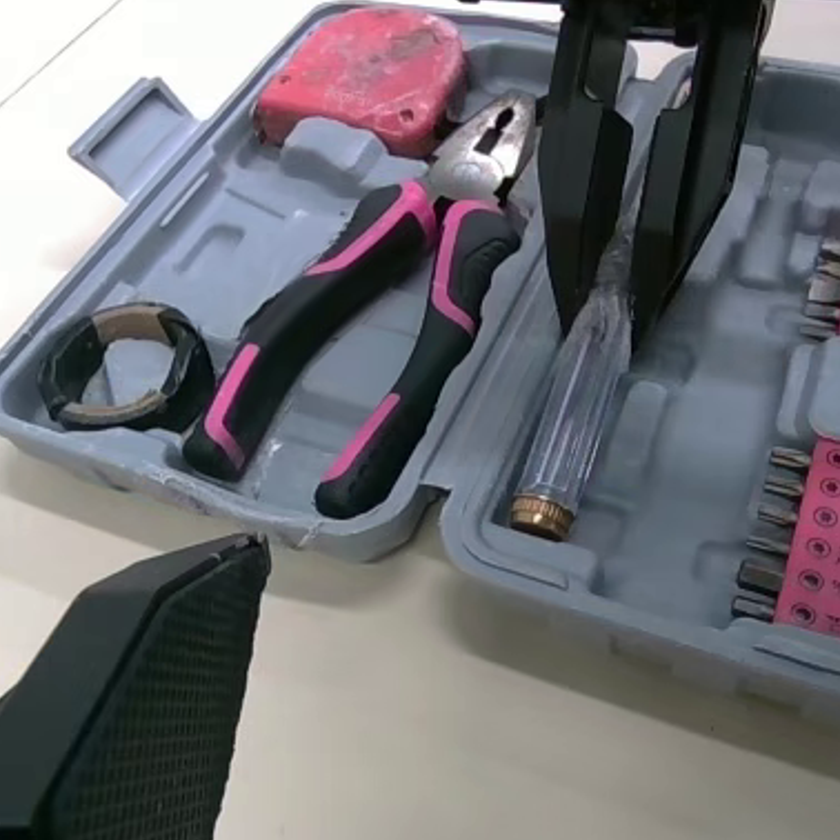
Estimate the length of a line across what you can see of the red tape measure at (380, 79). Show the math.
True span: about 6.2 cm
Endpoints: (278, 68), (464, 88)
Apparent span = sqrt((464 - 278)^2 + (88 - 68)^2) = 187 px
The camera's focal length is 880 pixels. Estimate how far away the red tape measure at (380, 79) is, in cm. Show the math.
Distance = focal length * true span / apparent span = 880 * 6.2 / 187 = 29.2 cm
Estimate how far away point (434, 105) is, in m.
0.274
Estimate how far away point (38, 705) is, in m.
0.063
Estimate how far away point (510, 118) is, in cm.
26.4
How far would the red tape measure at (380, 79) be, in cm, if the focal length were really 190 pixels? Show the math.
Distance = focal length * true span / apparent span = 190 * 6.2 / 187 = 6.3 cm
